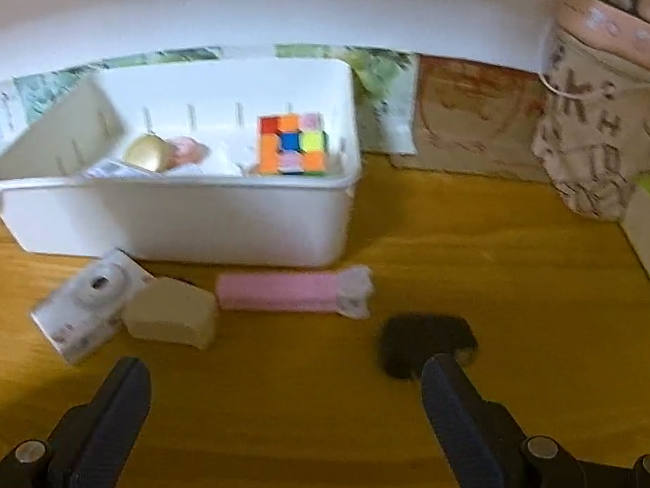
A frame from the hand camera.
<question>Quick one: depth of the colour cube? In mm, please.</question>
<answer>350 mm</answer>
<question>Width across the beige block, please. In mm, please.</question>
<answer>44 mm</answer>
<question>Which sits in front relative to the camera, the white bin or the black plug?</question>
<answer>The black plug</answer>
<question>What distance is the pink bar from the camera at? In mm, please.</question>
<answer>282 mm</answer>
